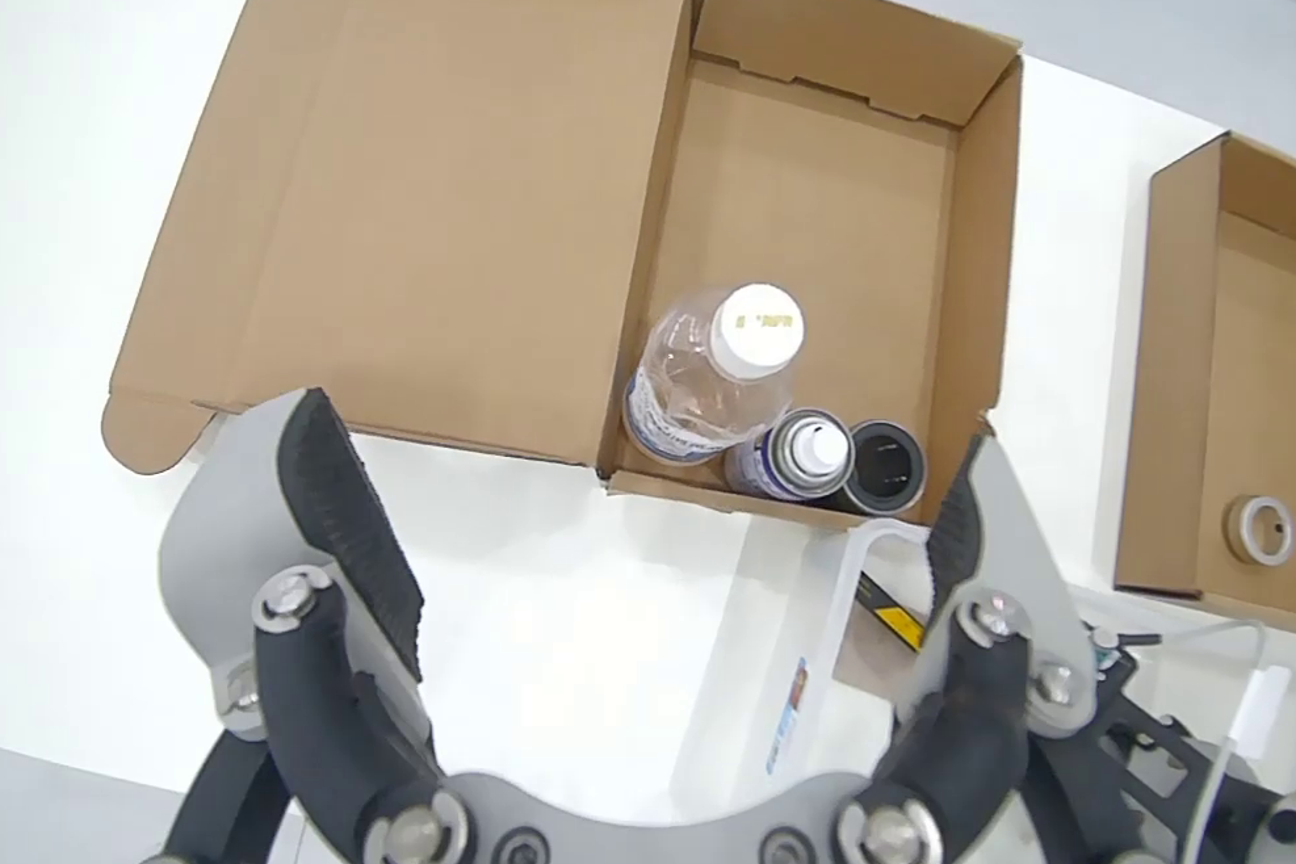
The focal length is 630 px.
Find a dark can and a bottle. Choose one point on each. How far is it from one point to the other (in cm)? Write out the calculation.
Dark can: at (883, 468), depth ≈ 33.7 cm
Bottle: at (724, 373), depth ≈ 22.8 cm
Gap across the image ≈ 10.3 cm
Depth gap = 33.7 - 22.8 = 10.9 cm
Straight-line distance = √(gap across the image² + depth gap²) = √(10.3² + 10.9²) = 15.0 cm
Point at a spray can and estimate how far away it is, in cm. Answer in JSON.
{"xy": [797, 452], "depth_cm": 29.7}
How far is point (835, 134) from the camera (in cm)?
43.4
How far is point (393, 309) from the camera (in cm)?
33.4
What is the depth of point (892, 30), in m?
0.384
